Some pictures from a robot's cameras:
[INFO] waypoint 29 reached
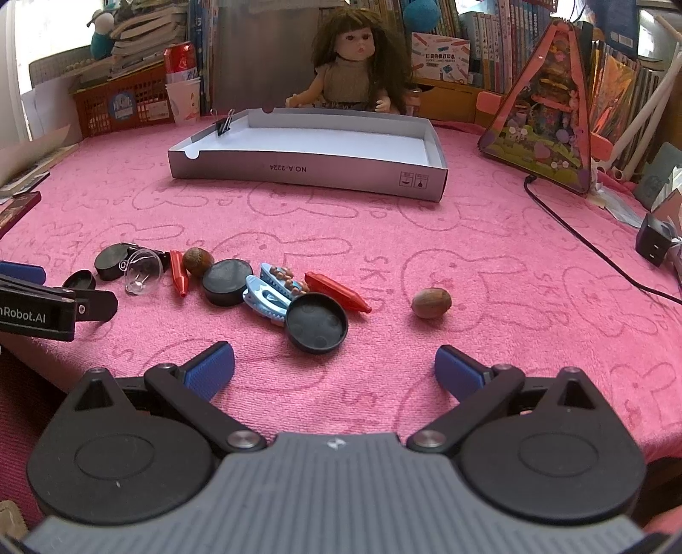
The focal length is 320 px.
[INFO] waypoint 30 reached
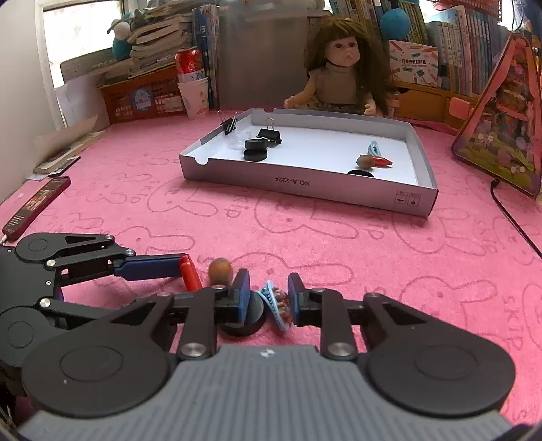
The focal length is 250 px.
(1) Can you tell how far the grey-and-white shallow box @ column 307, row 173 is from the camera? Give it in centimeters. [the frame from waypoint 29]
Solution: 30.0 cm.
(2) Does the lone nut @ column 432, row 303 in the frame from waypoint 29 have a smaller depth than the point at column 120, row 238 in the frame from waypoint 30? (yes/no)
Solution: Yes.
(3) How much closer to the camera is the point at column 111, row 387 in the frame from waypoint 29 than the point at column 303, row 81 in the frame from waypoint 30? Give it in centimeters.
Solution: 45.6 cm.
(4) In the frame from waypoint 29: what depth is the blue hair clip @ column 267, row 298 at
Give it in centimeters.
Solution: 17.9 cm.
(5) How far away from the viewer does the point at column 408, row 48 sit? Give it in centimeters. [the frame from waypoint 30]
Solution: 39.6 cm.
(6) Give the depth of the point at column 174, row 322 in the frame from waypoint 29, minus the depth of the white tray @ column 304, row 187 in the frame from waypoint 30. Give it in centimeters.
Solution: -9.0 cm.
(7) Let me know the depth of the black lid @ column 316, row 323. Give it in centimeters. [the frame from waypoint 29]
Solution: 16.7 cm.
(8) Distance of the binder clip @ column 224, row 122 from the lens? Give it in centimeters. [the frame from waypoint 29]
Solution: 40.8 cm.
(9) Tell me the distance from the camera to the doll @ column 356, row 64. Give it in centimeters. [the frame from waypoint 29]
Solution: 46.3 cm.
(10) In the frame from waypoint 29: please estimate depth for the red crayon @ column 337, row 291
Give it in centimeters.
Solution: 18.2 cm.
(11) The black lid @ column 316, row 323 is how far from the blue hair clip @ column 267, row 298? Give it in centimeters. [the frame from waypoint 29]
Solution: 3.4 cm.
